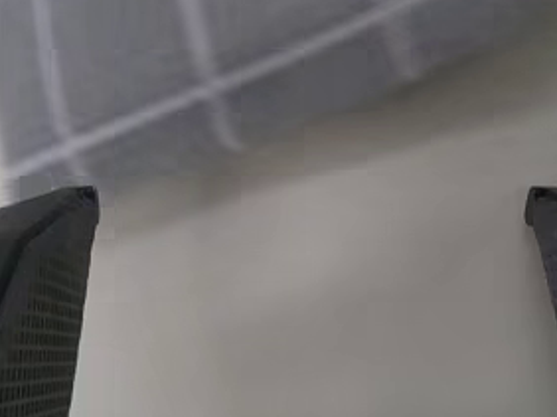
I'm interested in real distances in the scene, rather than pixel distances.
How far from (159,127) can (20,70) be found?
40 mm

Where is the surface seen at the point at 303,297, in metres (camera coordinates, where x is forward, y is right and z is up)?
(0.118, 0.004, -0.013)

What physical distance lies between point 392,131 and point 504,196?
0.70 inches

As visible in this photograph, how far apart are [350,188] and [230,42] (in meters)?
0.03

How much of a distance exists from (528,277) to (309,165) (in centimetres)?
3.5

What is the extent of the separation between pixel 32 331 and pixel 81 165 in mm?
70

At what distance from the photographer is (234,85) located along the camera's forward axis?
0.12 m

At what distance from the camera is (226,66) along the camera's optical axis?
0.401 feet

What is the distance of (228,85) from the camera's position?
123 mm

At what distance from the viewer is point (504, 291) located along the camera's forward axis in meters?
0.10

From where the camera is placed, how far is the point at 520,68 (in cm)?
10.2

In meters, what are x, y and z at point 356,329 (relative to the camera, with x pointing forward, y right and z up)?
(0.114, 0.011, -0.017)

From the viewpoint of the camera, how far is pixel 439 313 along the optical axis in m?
0.11

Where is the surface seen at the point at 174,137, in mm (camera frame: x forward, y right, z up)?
(130, -17, 12)

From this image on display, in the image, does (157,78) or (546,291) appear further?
(157,78)

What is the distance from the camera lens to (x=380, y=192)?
113 mm

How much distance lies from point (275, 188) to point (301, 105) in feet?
0.04

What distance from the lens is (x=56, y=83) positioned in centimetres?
14.6

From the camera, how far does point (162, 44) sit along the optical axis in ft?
0.43
